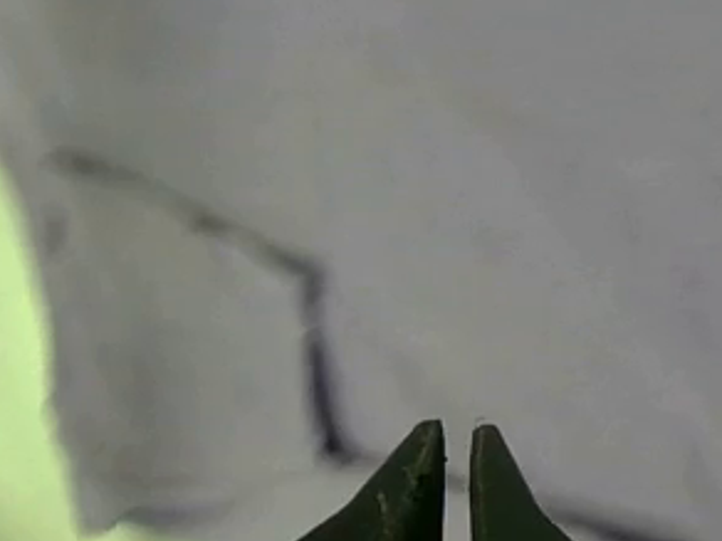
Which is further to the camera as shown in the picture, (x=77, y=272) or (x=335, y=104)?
(x=77, y=272)

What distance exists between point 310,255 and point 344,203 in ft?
0.112

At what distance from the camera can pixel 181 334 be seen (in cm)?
49.3

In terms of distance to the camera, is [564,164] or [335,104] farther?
[335,104]

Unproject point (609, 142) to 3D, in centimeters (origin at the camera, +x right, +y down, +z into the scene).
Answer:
(7.8, -4.0, 29.8)

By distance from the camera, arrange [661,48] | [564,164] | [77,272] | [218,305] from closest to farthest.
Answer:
[661,48]
[564,164]
[218,305]
[77,272]

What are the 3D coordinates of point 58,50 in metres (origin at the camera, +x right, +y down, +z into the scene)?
(-0.144, -0.106, 0.497)

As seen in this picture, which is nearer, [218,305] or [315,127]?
[315,127]

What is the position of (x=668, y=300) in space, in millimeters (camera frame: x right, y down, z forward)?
(98, 9, 298)

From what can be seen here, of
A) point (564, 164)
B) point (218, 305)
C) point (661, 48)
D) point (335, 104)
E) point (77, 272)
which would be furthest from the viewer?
point (77, 272)

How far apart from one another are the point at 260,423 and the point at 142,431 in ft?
0.356

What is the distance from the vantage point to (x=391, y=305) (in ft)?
1.267

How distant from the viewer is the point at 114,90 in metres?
0.473

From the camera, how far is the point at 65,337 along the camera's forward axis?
580 millimetres

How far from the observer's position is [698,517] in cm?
31.4

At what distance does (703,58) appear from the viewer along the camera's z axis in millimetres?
269

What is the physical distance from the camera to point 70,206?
530 millimetres

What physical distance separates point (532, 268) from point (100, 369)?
312mm

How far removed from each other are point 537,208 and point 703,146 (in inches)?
2.55

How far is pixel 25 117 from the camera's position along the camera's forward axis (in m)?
0.536

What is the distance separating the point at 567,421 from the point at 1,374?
44.9 centimetres

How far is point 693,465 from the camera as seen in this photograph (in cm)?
31.0

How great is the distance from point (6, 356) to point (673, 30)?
0.511 metres
